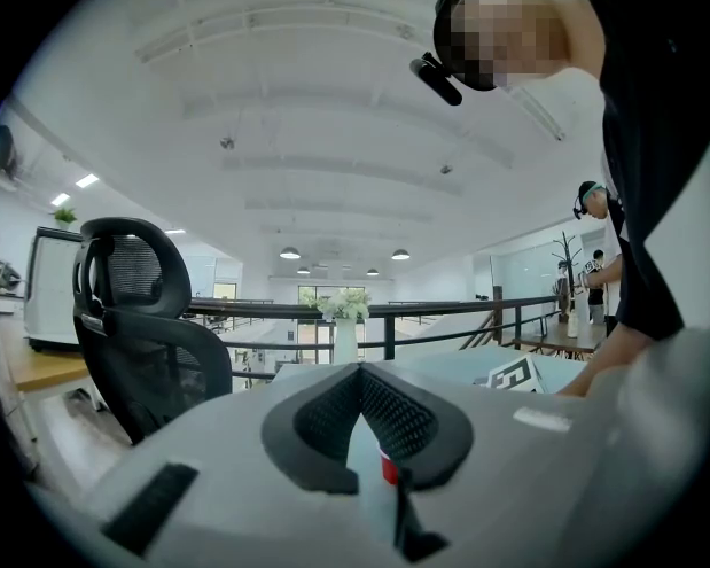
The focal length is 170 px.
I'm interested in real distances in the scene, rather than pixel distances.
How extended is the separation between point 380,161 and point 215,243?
13.319 feet

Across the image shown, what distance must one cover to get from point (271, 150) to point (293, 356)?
273.87 inches

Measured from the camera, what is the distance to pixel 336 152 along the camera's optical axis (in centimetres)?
278.9

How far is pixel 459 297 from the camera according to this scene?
4163mm

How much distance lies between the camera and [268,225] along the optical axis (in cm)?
493.3

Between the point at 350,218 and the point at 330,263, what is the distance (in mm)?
2215

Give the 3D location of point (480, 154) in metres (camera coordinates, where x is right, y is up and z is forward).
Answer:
(2.341, 2.428, 2.349)

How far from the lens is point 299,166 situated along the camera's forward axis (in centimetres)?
310.0

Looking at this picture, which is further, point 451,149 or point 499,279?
point 499,279

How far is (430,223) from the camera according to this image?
498.4cm

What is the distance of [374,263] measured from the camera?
6871 mm

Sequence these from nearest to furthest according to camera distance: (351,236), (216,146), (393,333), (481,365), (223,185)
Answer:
(481,365) → (393,333) → (216,146) → (223,185) → (351,236)

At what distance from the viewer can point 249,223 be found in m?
4.416

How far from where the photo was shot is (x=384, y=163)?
10.060 feet

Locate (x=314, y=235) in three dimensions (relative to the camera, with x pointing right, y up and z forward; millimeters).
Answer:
(-1312, 1576, 5466)

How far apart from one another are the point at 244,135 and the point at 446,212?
5145 mm

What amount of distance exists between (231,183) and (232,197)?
36.8 cm

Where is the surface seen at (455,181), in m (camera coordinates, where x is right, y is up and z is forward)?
(2.303, 2.331, 3.277)

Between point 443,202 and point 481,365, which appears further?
point 443,202

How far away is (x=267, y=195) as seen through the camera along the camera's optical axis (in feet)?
12.818

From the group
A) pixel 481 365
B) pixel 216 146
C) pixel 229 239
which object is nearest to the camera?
pixel 481 365

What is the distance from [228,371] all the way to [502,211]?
190.83 inches

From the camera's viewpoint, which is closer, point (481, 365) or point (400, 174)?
point (481, 365)
